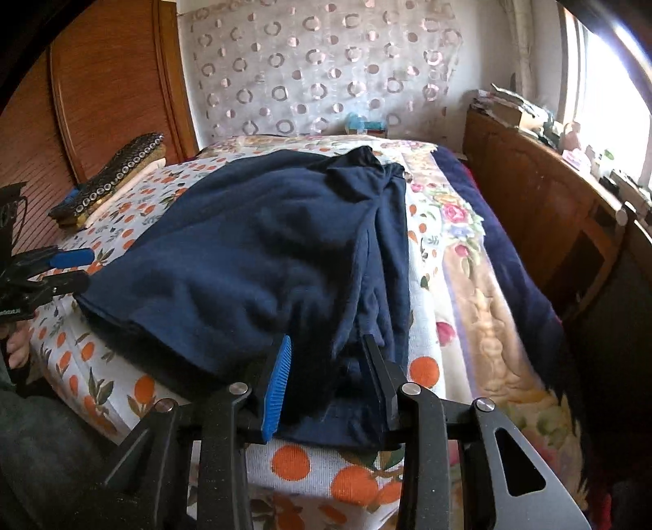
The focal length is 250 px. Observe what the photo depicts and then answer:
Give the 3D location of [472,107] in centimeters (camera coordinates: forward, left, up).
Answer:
(150.3, -119.5, 140.6)

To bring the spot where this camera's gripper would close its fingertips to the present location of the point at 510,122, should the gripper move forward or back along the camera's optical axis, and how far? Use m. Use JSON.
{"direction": "forward", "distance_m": 0.970}

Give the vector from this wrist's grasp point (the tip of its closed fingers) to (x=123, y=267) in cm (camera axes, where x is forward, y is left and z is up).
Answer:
(2.9, 16.0, 4.7)

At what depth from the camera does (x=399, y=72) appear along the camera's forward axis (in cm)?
148.9

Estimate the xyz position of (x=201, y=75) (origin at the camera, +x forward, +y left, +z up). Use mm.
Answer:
(1551, 1096, 1824)

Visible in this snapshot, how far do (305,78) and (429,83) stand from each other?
3.318ft

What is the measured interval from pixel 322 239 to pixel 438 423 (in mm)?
136

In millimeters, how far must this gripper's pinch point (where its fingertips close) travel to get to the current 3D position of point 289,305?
34

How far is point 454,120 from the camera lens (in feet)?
5.54

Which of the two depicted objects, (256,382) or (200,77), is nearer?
(256,382)

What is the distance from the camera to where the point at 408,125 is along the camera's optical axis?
182.2 cm

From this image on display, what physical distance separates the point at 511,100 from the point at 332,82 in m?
1.37

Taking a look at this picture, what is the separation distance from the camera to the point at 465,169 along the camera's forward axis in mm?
1183

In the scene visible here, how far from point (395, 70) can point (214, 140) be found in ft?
5.69

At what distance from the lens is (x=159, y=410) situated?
0.06 m

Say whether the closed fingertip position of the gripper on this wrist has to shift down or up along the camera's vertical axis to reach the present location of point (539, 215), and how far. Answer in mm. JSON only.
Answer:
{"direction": "up", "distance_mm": 389}

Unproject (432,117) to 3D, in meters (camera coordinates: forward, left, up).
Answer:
(1.720, -0.898, 1.368)

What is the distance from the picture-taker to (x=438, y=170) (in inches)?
42.78

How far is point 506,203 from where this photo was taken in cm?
130.7

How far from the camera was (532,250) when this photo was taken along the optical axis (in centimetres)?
109.9

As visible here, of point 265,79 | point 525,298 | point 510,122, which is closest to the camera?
point 525,298

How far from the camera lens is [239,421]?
65mm

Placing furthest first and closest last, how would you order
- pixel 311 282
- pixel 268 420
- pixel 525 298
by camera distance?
pixel 525 298 → pixel 311 282 → pixel 268 420

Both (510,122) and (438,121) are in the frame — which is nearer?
(510,122)

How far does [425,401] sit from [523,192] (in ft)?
5.37

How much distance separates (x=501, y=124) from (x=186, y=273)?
75.61 inches
